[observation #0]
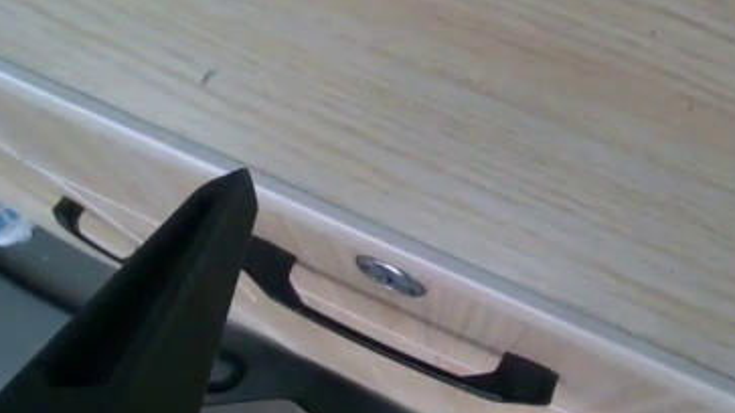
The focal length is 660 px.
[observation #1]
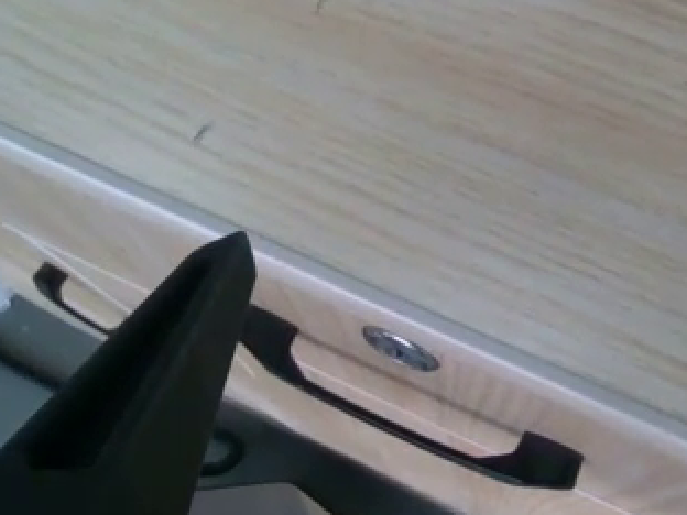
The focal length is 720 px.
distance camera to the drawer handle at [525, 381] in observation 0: 23.2 cm
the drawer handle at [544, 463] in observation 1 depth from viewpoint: 22.8 cm
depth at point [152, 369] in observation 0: 8.2 cm
